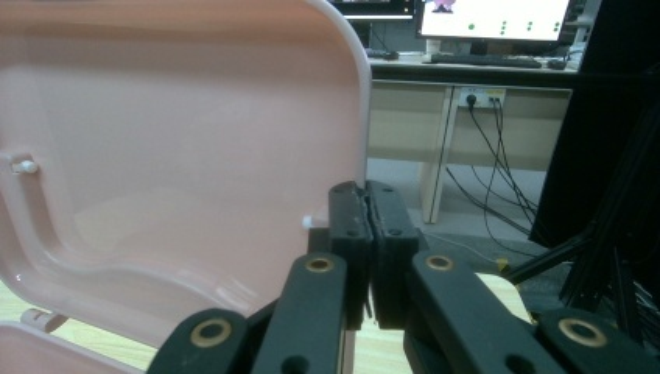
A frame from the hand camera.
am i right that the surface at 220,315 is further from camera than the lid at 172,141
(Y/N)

N

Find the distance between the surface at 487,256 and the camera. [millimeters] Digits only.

1378

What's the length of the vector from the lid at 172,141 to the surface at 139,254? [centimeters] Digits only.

7.4

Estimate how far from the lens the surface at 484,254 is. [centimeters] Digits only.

138.5

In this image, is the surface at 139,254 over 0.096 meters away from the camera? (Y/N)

Y

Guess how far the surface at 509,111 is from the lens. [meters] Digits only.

1.298

